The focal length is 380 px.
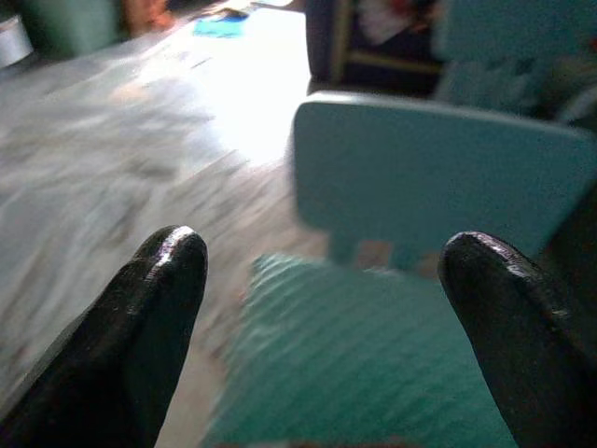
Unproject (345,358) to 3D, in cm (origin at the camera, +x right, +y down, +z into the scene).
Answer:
(4.8, 14.4, 40.9)

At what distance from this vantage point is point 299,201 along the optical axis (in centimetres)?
52.2

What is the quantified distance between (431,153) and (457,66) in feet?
2.498

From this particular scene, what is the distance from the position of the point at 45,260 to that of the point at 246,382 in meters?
0.924

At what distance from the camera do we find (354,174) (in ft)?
1.600

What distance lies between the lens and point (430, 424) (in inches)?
14.90

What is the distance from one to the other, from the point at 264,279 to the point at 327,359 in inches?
5.53

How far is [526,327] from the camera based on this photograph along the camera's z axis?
7.1 centimetres

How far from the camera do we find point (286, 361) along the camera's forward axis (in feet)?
1.355

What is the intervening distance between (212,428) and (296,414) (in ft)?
0.299

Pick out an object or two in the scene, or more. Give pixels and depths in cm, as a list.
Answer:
- pillow (372, 374): 39.8 cm

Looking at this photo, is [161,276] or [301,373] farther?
[301,373]

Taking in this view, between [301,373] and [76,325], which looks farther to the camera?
[301,373]

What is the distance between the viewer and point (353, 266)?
516 millimetres

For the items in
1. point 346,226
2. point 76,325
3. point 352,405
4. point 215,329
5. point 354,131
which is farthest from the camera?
point 215,329

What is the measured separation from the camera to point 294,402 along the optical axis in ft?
1.296

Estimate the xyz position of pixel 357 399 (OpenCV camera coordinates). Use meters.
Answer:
(0.058, 0.178, 0.390)

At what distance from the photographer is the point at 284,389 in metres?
0.400
